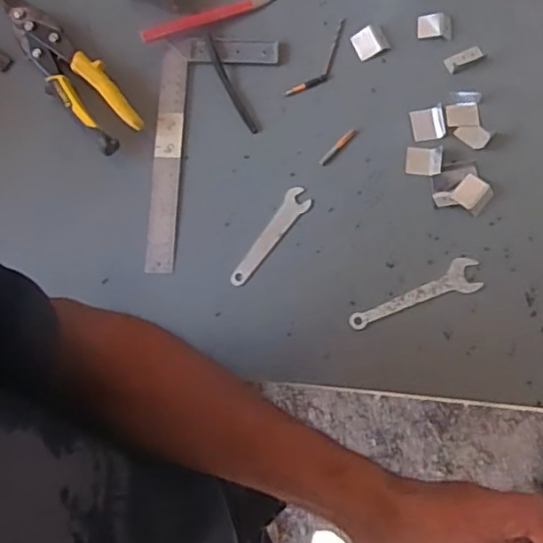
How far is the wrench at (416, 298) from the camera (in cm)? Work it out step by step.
Edge pixels: (349, 325), (482, 282)
True size across the view ≈ 13.5 cm
Apparent size = √((482 - 349)² + (325 - 282)²) = 140 px
Focal length ≈ 620 px
Distance from the camera = focal length × true size / apparent size = 620 × 13.5 / 140 = 59.8 cm
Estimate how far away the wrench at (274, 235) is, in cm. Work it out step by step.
Edge pixels: (305, 189), (239, 287)
True size across the view ≈ 11.8 cm
Apparent size = √((305 - 239)² + (287 - 189)²) = 118 px
Distance from the camera = focal length × true size / apparent size = 620 × 11.8 / 118 = 62.0 cm
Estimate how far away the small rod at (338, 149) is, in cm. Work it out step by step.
Edge pixels: (355, 129), (321, 166)
True size across the view ≈ 5.1 cm
Apparent size = √((355 - 321)² + (166 - 129)²) = 50 px
Distance from the camera = focal length × true size / apparent size = 620 × 5.1 / 50 = 63.2 cm
